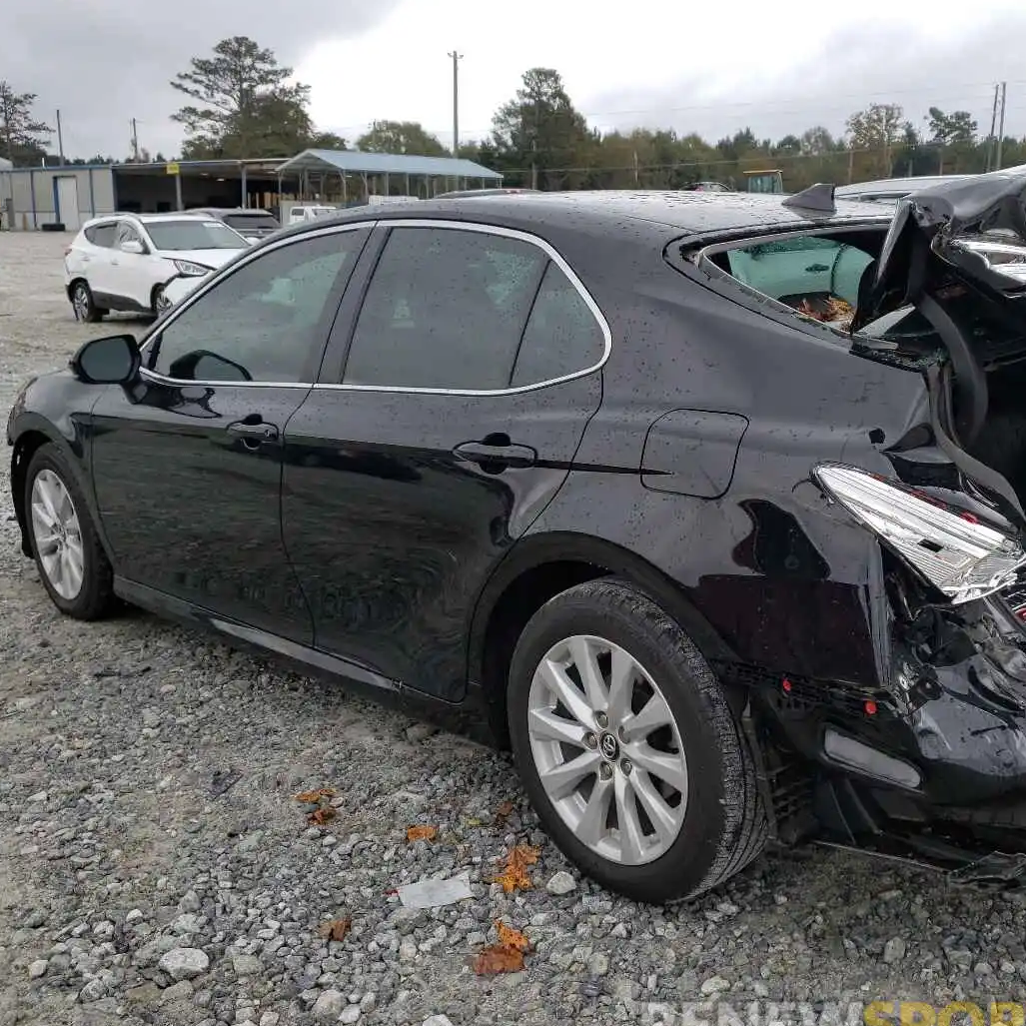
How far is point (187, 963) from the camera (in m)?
2.740
